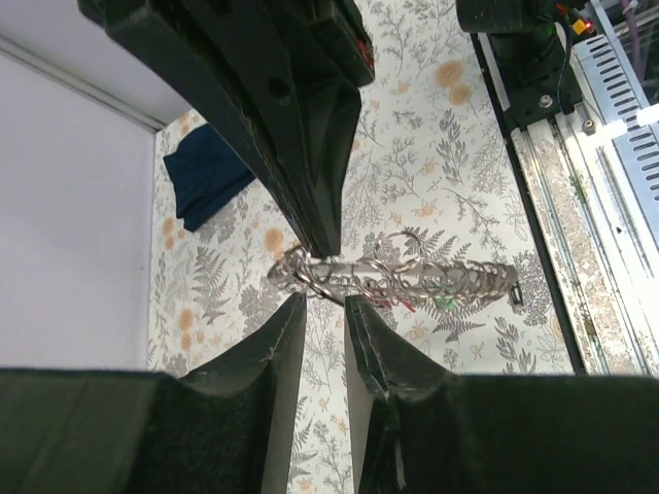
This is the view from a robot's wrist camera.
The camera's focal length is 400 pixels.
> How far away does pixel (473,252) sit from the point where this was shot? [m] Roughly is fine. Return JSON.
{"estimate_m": 0.47}
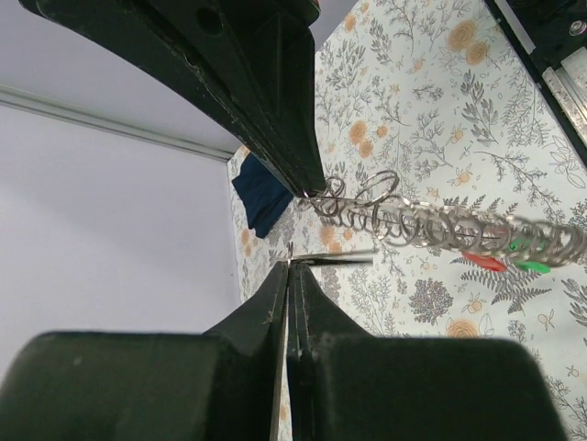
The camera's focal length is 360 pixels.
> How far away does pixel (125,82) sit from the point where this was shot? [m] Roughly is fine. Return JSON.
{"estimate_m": 0.79}
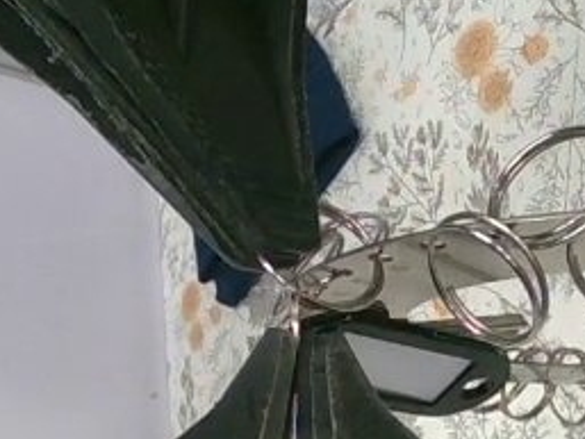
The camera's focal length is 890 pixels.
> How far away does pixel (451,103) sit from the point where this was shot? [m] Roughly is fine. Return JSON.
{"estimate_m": 0.61}
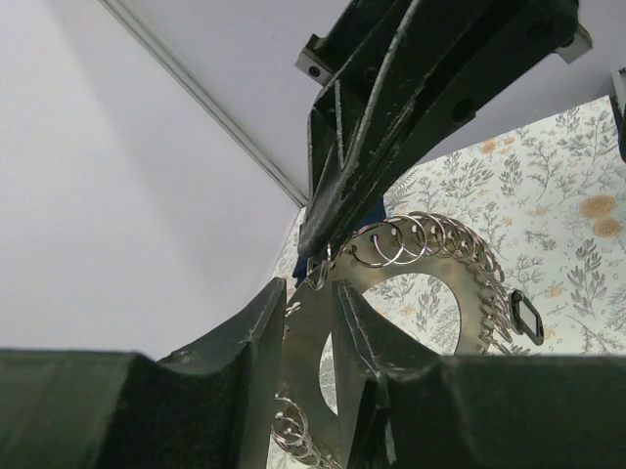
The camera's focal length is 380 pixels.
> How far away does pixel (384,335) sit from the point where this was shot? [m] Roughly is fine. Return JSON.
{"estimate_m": 0.09}
